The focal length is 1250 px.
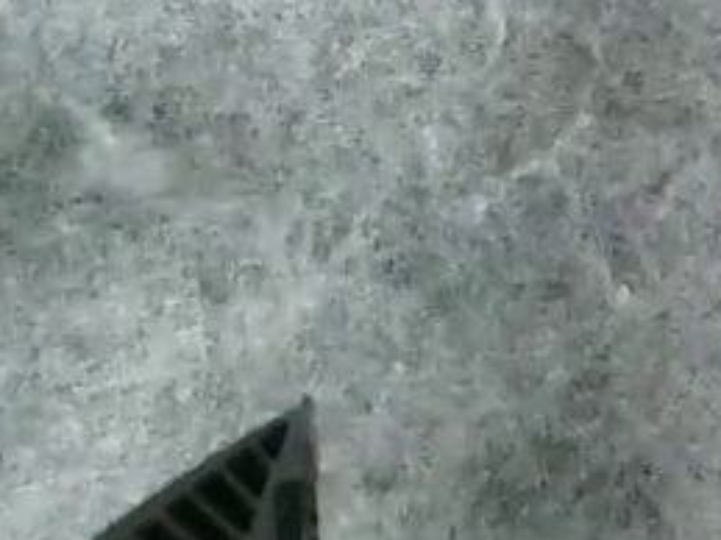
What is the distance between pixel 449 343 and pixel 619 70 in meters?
0.06

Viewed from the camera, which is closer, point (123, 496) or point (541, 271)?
point (123, 496)

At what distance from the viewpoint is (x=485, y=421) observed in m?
0.20

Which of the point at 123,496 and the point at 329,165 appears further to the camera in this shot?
the point at 329,165

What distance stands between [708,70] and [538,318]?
6.1cm

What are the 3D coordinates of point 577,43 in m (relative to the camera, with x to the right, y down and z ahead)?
(0.038, -0.040, 0.217)

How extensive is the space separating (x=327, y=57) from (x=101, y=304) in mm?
54

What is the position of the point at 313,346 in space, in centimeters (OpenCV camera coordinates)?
(-0.7, 1.1, 18.9)

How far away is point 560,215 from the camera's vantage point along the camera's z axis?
209 millimetres

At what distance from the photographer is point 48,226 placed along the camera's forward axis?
0.583 ft

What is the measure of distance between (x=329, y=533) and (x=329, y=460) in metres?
0.01

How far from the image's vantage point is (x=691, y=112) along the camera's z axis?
22.4 centimetres

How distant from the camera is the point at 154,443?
177 millimetres

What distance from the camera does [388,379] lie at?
19.2 cm

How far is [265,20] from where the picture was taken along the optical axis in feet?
0.64

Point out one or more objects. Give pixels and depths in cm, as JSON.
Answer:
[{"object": "desk", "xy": [343, 12], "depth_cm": 20.2}]

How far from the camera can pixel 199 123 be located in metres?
0.19
